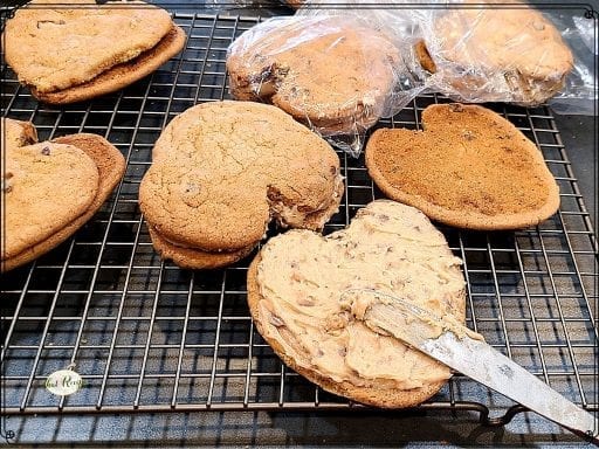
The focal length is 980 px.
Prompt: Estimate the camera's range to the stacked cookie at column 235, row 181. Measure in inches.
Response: The stacked cookie at column 235, row 181 sits about 17 inches away.

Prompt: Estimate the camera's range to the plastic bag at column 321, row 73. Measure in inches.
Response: The plastic bag at column 321, row 73 sits about 19 inches away.

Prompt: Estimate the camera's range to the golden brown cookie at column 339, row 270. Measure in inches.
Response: The golden brown cookie at column 339, row 270 sits about 16 inches away.

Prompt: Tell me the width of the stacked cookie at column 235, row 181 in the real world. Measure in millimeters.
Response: I'd estimate 88 millimeters.

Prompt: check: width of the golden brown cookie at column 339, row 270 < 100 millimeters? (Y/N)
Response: Y

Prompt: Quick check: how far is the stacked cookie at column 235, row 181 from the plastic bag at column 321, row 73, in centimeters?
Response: approx 9 centimeters

